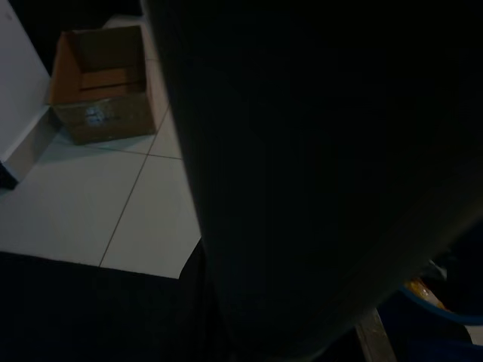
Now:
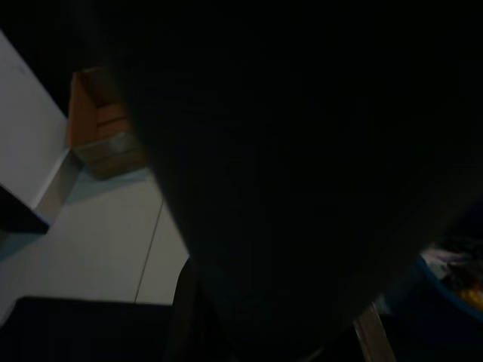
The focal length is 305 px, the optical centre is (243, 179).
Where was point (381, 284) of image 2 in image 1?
on the gripper
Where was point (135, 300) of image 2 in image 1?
[100, 264]
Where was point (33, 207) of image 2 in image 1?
[3, 160]
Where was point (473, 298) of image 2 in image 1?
[413, 288]
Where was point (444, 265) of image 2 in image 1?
hidden
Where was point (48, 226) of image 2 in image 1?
[17, 182]
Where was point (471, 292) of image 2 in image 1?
[412, 284]
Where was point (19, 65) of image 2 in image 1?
[6, 10]
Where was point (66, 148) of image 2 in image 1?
[46, 106]
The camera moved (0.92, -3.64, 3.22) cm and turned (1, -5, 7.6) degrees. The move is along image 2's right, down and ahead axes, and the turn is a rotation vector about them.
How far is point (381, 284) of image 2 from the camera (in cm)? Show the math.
In image 1: it moves with the camera, so can't triangulate
Depth ≈ 5.2 cm
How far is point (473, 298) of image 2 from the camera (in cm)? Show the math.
In image 1: (413, 288)
Lens distortion: too large to triangulate
Depth ≈ 56.9 cm
